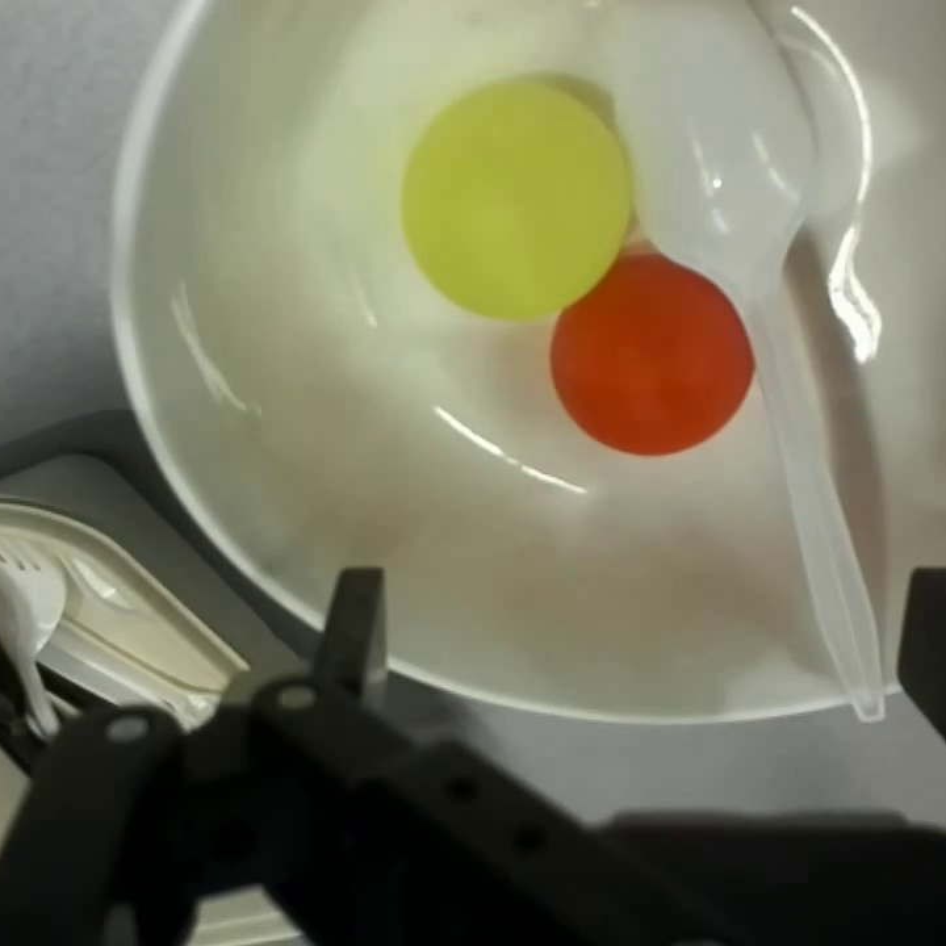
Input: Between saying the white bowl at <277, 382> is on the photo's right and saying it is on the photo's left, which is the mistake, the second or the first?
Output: the first
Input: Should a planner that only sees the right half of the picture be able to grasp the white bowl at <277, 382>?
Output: no
